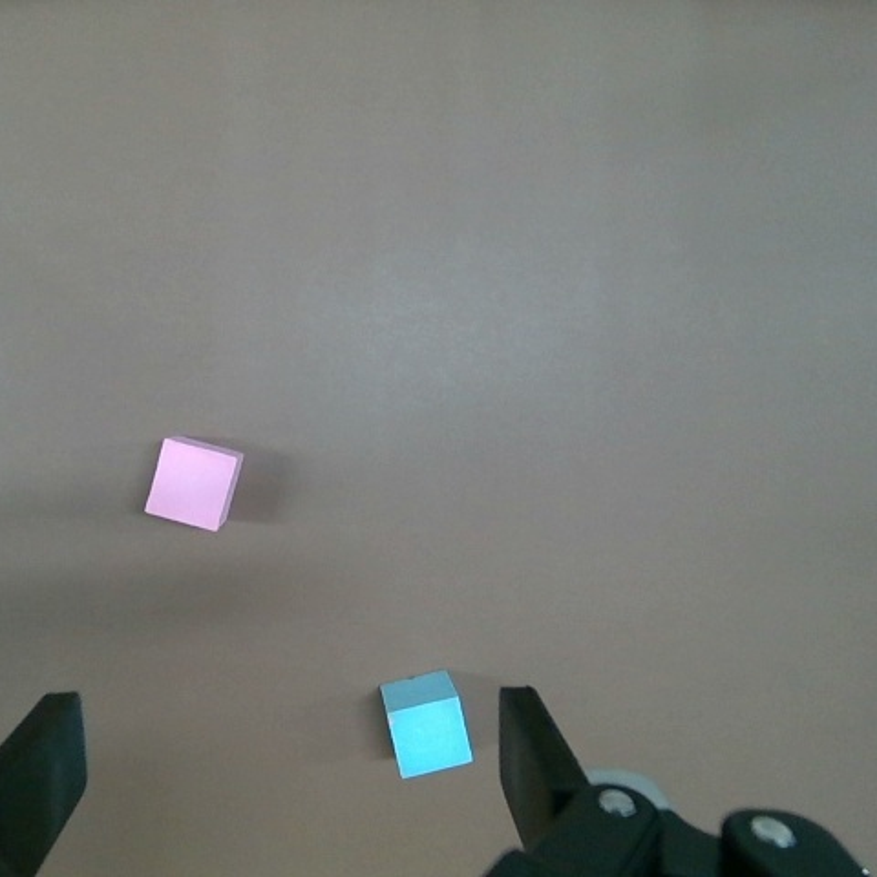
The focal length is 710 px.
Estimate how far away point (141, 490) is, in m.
0.621
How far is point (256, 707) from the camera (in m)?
0.639
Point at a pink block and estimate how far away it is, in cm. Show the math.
Pixel: (196, 479)
Endpoints: (183, 523), (204, 444)
Size in pixels = √((204 - 183)² + (523 - 444)²) = 82 px
Actual size ≈ 6.5 cm
Distance = focal length × actual size / size in pixels = 710 × 6.5 / 82 = 56.3 cm
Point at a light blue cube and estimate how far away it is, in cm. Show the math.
Pixel: (422, 707)
Endpoints: (416, 676), (437, 770)
Size in pixels = √((437 - 416)² + (770 - 676)²) = 96 px
Actual size ≈ 7.9 cm
Distance = focal length × actual size / size in pixels = 710 × 7.9 / 96 = 58.4 cm
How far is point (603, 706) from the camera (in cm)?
64.8
